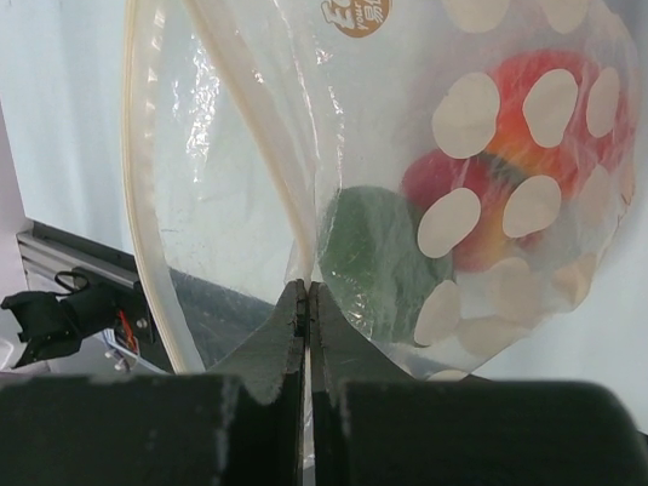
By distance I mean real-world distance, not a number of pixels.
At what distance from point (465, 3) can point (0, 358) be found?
58.0 cm

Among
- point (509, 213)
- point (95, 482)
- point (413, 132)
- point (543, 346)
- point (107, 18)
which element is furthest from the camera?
point (107, 18)

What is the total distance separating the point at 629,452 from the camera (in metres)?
0.03

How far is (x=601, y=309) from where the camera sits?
12.20 inches

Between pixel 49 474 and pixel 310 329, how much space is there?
0.251ft

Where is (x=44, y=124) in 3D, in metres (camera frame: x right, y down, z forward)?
(-0.402, -0.171, 0.666)

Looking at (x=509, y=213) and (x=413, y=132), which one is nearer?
(x=413, y=132)

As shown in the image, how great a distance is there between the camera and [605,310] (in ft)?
1.01

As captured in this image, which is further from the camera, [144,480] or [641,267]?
[641,267]

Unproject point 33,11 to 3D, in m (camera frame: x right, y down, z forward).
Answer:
(-0.377, -0.300, 0.597)

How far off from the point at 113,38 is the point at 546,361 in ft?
1.75

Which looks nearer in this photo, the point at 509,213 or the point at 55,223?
the point at 509,213

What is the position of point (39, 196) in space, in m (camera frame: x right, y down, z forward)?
(-0.459, -0.074, 0.749)

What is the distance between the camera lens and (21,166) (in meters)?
0.76

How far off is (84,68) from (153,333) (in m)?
0.35

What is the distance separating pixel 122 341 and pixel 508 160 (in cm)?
65.3

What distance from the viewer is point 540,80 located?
0.17 meters

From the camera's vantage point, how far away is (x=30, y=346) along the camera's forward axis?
21.47 inches

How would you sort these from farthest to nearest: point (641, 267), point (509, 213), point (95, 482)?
point (641, 267), point (509, 213), point (95, 482)

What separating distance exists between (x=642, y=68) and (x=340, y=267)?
0.23 meters

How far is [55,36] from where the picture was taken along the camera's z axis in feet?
1.92

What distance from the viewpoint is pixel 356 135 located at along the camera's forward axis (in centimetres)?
14.4

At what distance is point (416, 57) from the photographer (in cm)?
15.2
